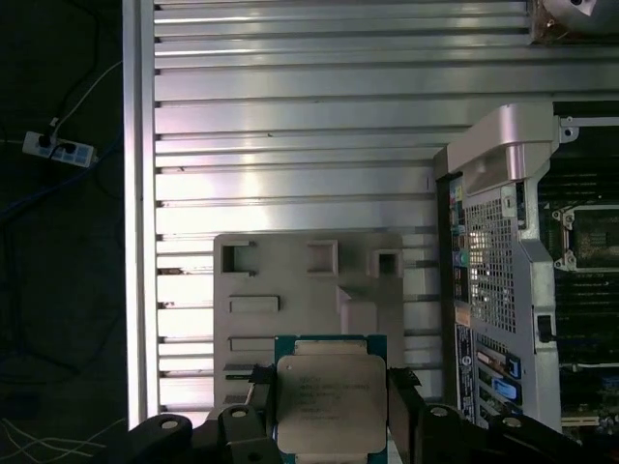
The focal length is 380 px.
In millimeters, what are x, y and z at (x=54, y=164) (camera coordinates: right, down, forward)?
(-852, -241, 1265)

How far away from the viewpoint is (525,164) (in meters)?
0.284

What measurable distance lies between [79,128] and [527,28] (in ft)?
4.352

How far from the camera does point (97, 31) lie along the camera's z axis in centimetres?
129.1

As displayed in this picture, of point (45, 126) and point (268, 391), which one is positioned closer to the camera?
point (268, 391)

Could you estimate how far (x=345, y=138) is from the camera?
0.453m

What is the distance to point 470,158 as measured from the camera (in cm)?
34.4

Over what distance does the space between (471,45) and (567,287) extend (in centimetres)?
30.5

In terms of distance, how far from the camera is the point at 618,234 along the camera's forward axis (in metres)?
0.426

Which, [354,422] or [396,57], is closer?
[354,422]

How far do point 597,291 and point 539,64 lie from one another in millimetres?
276

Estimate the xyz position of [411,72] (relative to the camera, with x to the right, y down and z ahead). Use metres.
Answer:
(0.122, -0.197, 0.455)

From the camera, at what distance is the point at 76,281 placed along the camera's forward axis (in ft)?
4.110

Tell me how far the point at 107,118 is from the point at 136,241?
3.410 ft

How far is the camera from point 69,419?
1.253 meters

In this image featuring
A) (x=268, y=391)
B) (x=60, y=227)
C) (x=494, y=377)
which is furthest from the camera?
(x=60, y=227)

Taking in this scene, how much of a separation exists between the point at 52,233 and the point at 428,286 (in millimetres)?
1280

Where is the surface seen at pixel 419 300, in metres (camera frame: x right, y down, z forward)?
(0.129, 0.074, 0.448)

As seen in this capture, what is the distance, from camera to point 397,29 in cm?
45.8

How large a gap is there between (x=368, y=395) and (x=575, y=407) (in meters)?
0.408

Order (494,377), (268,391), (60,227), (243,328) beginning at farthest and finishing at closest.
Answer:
1. (60,227)
2. (243,328)
3. (494,377)
4. (268,391)

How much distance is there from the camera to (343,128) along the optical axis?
0.453 metres

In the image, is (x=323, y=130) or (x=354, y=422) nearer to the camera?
(x=354, y=422)
